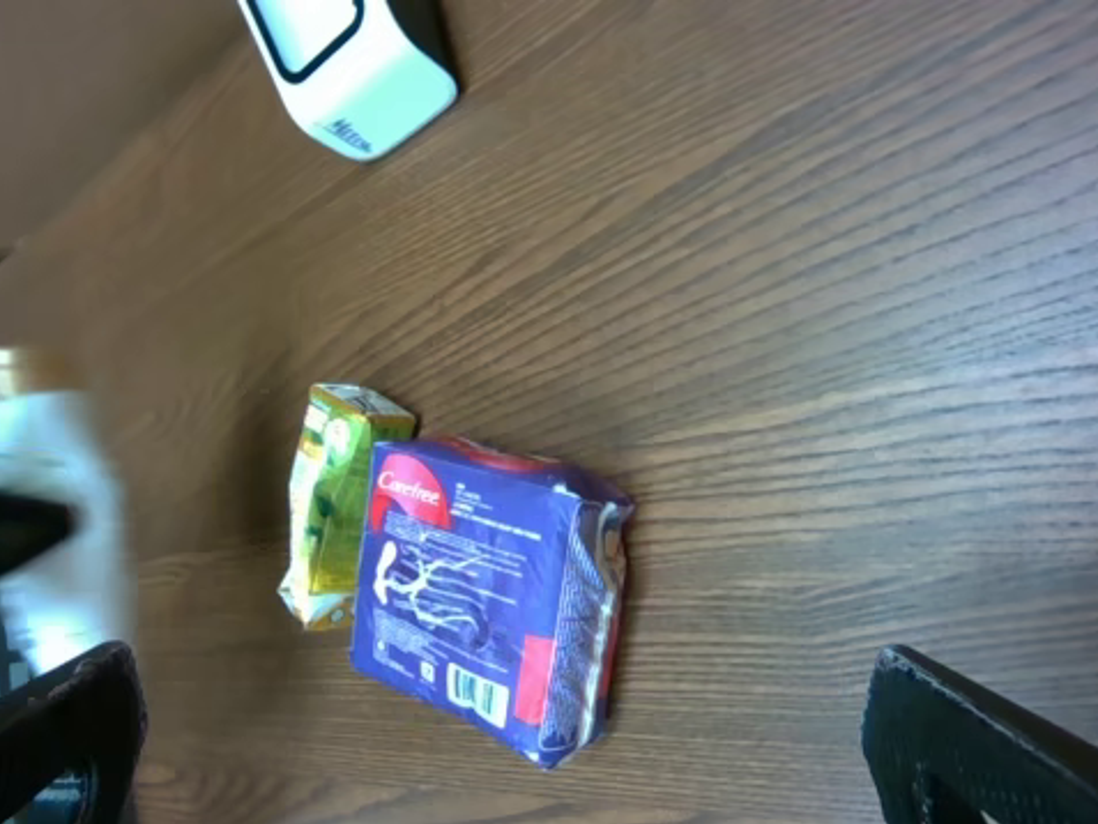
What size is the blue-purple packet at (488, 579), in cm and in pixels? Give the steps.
True size ≈ 11.6 cm
Opposite edges: (468, 719), (507, 457)
Size in the image = sqrt((507 - 468)^2 + (719 - 457)^2) = 265 px
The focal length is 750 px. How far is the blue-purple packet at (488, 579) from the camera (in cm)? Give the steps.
Distance from the camera = focal length * true size / size in the image = 750 * 11.6 / 265 = 32.8 cm
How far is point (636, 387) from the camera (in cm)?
34.9
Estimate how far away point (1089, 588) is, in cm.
24.3
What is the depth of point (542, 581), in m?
0.305
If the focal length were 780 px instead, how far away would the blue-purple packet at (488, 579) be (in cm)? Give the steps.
Distance from the camera = focal length * true size / size in the image = 780 * 11.6 / 265 = 34.1 cm
